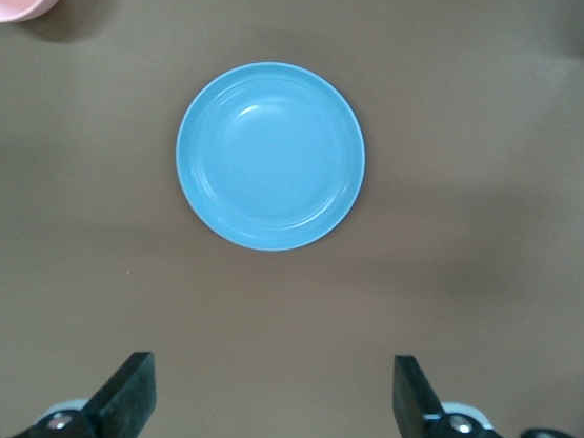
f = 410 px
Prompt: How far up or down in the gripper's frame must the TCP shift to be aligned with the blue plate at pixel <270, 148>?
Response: The gripper should go 10.0 cm up.

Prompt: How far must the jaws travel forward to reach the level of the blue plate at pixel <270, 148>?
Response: Roughly 29.6 cm.

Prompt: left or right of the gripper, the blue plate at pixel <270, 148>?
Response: Left, that's it.

